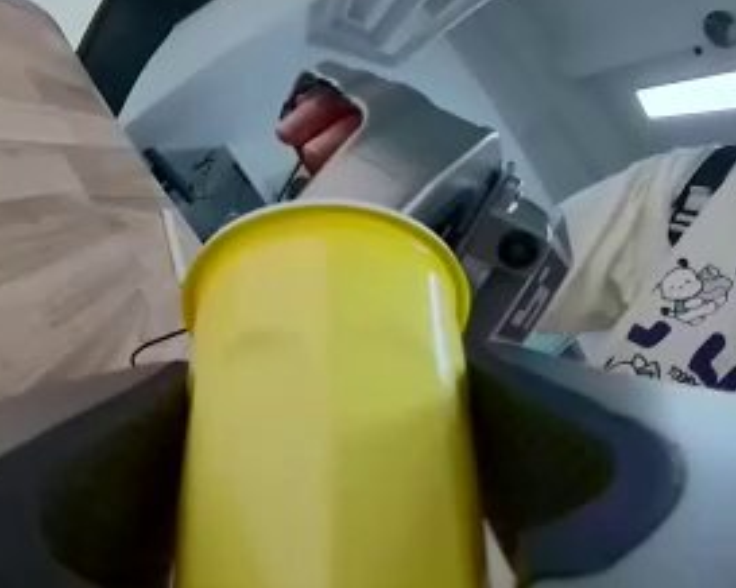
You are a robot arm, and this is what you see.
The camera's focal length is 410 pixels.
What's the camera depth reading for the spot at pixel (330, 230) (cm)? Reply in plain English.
Along the camera's viewing axis, the spot at pixel (330, 230) is 9.7 centimeters out.

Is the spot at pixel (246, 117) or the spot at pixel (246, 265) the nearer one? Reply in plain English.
Between the spot at pixel (246, 117) and the spot at pixel (246, 265), the one that comes first in depth is the spot at pixel (246, 265).

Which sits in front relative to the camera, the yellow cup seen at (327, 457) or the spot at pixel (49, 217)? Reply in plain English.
For the yellow cup seen at (327, 457) versus the spot at pixel (49, 217), closer to the camera is the yellow cup seen at (327, 457).

